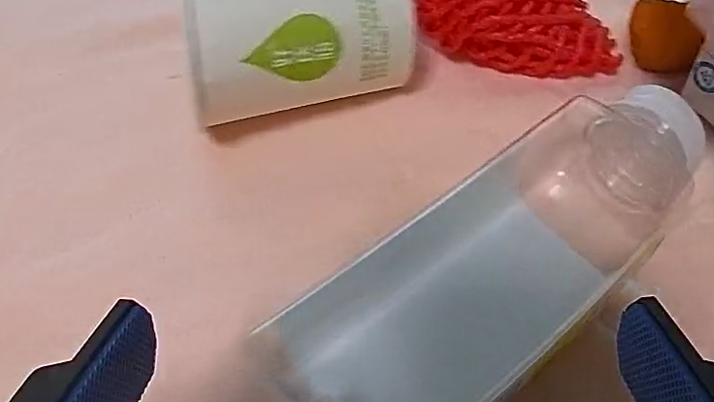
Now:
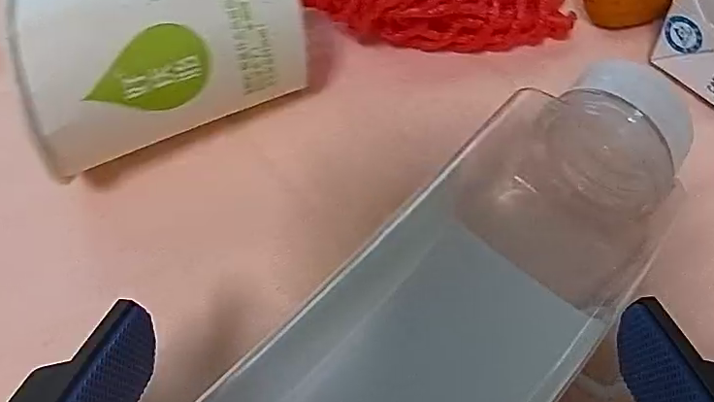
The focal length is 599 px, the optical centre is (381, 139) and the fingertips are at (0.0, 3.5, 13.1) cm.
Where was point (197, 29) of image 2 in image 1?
[334, 22]
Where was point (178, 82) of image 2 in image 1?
[315, 60]
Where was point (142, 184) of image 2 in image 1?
[263, 144]
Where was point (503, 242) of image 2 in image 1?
[550, 216]
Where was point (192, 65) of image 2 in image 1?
[327, 49]
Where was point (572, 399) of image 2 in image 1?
[596, 351]
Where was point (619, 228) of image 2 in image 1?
[641, 217]
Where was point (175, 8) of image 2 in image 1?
[319, 3]
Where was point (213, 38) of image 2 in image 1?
[346, 31]
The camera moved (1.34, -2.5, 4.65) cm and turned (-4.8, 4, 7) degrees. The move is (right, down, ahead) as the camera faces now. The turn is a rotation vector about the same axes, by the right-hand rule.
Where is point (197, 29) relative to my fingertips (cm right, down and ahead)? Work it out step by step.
In image 1: (334, 22)
Lens distortion: too large to triangulate
Estimated depth ~ 15.4 cm
Right of the camera ~ -4.9 cm
Down from the camera ~ -3.0 cm
From the fingertips = (right, down, depth) - fingertips = (-4.9, -3.0, 15.4) - (0.0, 3.5, 13.1) = (-4.9, -6.5, 2.3) cm
Between the fingers? no
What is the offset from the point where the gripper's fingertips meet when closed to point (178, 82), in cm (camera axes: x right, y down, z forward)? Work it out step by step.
In image 1: (315, 60)
Lens distortion: too large to triangulate
Estimated depth ~ 15.5 cm
Right of the camera ~ -5.5 cm
Down from the camera ~ -1.6 cm
From the fingertips = (right, down, depth) - fingertips = (-5.5, -1.6, 15.5) - (0.0, 3.5, 13.1) = (-5.5, -5.1, 2.4) cm
Between the fingers? no
